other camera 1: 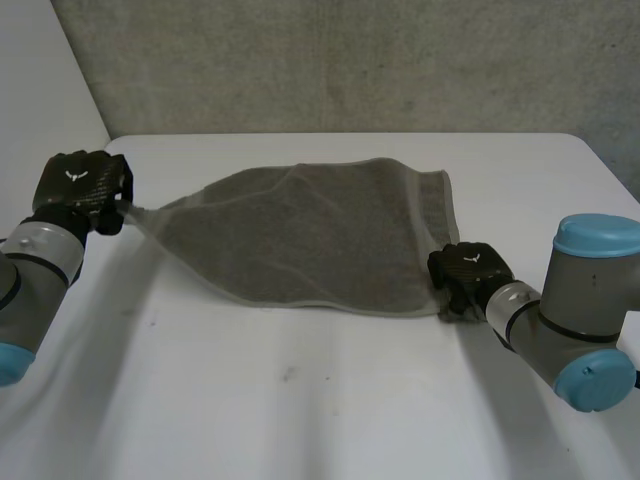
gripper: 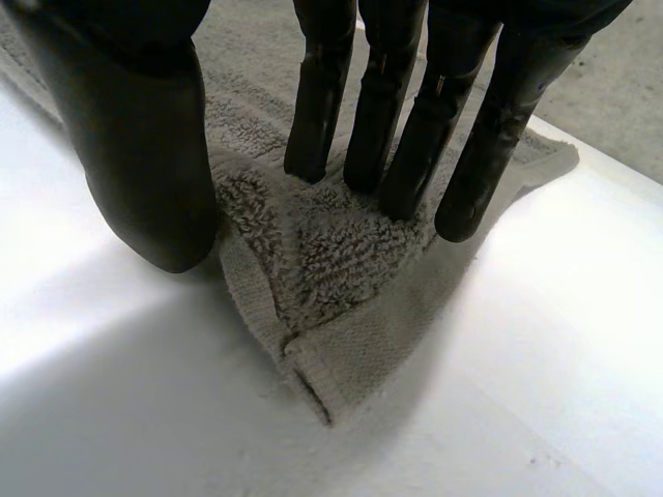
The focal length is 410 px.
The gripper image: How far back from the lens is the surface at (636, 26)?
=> 476 millimetres
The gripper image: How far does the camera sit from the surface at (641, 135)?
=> 505 millimetres
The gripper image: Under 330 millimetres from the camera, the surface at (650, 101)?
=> no
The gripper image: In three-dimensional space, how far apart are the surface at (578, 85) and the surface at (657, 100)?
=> 87 millimetres
